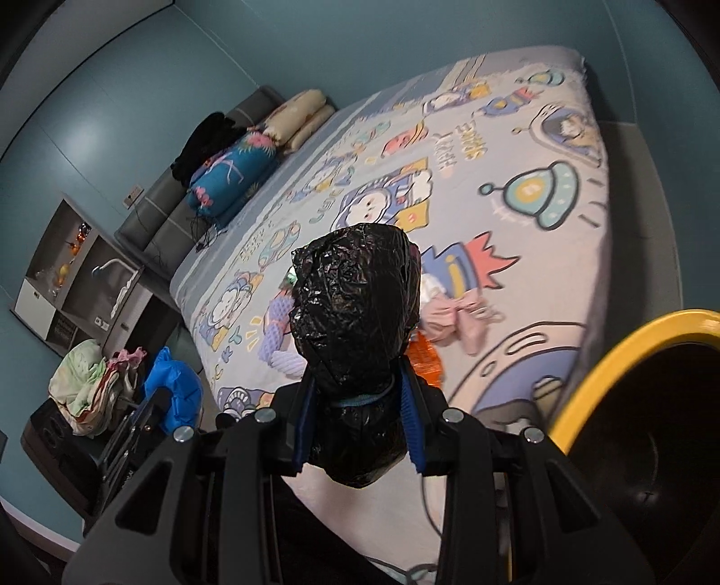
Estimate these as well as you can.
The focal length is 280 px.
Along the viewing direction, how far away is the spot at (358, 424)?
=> Roughly 3.9 in.
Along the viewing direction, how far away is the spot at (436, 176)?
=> Roughly 20.0 in.
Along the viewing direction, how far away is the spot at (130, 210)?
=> Roughly 59.0 in.
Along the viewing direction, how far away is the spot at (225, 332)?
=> Roughly 26.3 in.
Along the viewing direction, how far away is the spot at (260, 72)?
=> Roughly 70.1 in.
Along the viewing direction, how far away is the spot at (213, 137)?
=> Roughly 54.0 in.
